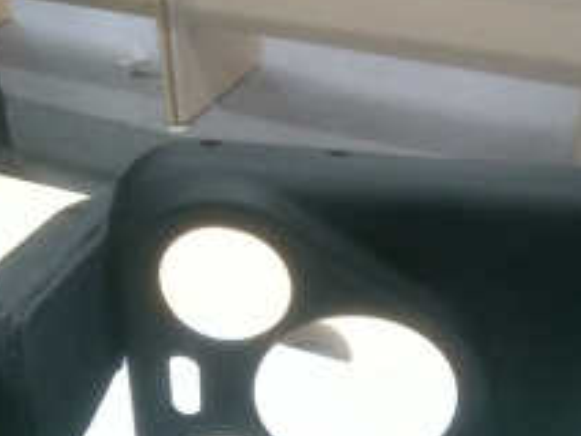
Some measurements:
Does point (398, 231) lie farther from the camera than point (86, 146)? Yes or no?
No

Work out which of point (171, 119) and point (352, 305) is closer to the camera.
Point (352, 305)

How far is point (563, 270) from me, looking through this camera? A rough figure will do. Write numbers in words.
Eight centimetres

